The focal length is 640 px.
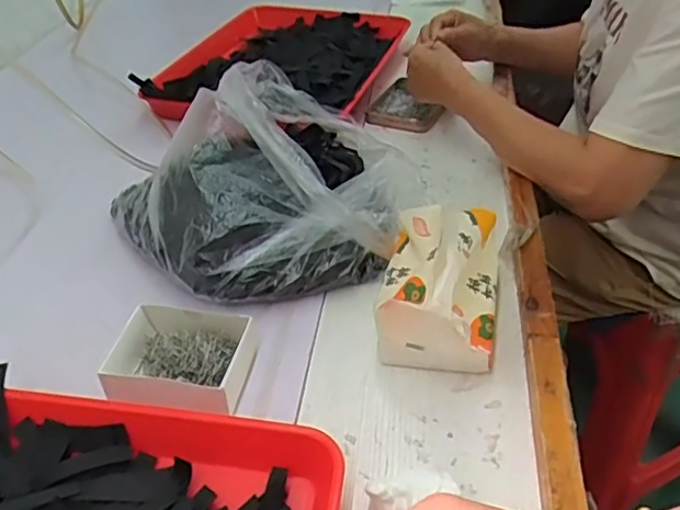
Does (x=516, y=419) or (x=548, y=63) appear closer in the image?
(x=516, y=419)

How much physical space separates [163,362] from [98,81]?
0.623 metres

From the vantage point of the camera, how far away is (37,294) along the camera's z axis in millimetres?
621

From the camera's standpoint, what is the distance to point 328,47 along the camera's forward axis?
3.314ft

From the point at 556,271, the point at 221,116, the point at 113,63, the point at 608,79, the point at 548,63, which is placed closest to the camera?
the point at 221,116

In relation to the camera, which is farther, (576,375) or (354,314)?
(576,375)

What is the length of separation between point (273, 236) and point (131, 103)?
1.466 ft

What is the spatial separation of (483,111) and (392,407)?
364 mm

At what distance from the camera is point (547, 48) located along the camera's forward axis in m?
0.895

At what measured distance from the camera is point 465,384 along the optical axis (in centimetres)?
50.8

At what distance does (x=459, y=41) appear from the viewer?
851mm

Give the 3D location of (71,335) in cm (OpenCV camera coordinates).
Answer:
(-24.8, 7.4, 59.2)

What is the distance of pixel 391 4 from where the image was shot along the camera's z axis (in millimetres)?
1301

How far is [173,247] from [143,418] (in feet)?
0.571

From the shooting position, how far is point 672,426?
110.7cm

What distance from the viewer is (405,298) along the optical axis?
1.670 ft

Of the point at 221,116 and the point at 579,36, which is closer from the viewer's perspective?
the point at 221,116

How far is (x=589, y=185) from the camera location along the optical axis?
0.633 m

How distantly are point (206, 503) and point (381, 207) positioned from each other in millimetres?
310

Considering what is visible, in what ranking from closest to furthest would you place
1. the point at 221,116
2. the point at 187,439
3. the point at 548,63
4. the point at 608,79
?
the point at 187,439, the point at 221,116, the point at 608,79, the point at 548,63

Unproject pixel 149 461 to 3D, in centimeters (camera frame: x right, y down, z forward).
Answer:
(-13.6, 14.7, 45.7)

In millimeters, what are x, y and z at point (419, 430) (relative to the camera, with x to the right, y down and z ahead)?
(59, 131, 479)

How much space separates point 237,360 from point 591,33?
0.600 meters
